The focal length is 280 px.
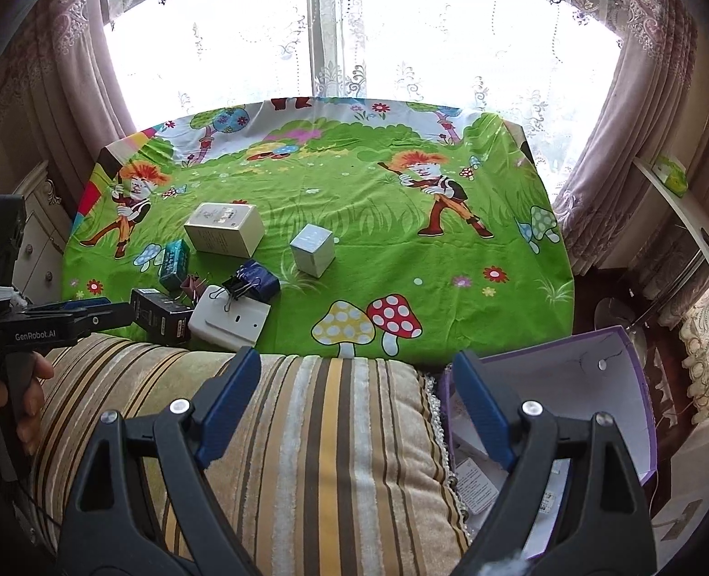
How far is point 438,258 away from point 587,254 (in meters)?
0.995

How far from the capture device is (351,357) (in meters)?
0.275

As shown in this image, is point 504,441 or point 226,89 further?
point 226,89

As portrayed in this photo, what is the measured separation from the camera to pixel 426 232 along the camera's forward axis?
37.4cm

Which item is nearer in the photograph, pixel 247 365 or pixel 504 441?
pixel 504 441

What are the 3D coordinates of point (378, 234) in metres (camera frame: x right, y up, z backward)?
(0.033, 0.072, -0.375)

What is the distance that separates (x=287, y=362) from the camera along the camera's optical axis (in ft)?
0.747

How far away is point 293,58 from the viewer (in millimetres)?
562

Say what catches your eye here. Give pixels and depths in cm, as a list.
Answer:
- desk (399, 272): 33.7 cm
- purple box (581, 376): 33.5 cm
- ribbed striped cushion (308, 427): 16.5 cm

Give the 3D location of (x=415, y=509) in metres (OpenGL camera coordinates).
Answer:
(0.035, -0.131, -0.124)

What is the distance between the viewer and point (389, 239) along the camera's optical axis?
370 millimetres

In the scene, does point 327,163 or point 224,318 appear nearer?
point 224,318

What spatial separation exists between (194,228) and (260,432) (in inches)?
11.15

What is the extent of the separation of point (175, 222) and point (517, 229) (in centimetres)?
55.2

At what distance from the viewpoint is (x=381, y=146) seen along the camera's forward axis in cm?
53.2

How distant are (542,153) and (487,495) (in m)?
1.040

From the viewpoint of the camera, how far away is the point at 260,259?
13.76 inches

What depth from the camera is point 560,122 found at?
0.600 m
